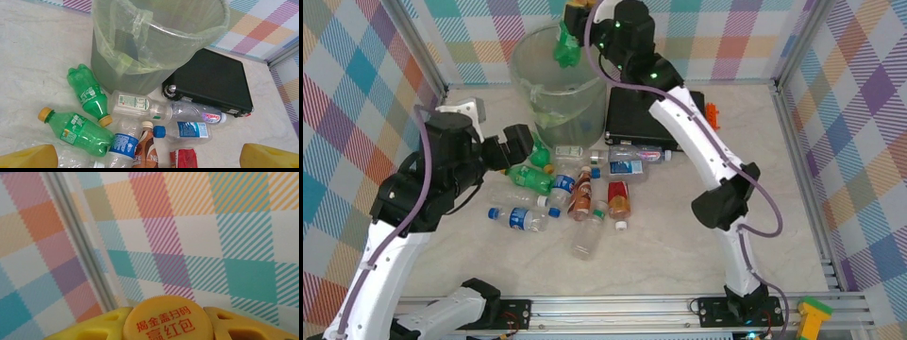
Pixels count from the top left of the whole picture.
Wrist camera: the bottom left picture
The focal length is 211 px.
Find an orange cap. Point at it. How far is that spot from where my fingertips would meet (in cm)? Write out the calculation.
Where the fingertips would meet: pixel (168, 319), depth ≈ 9.3 cm
Orange cap: pixel (167, 327), depth ≈ 6.8 cm
Ahead = object depth − fingertip depth = 6.8 − 9.3 = -2.5 cm
Right of the fingertips ≈ -0.1 cm
Down from the fingertips ≈ -0.7 cm
Straight-line distance = √(ahead² + right² + down²) = √((-2.5)² + (-0.1)² + (-0.7)²) = 2.6 cm
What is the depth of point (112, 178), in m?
0.464
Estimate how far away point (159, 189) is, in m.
0.405
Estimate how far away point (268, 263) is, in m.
0.347
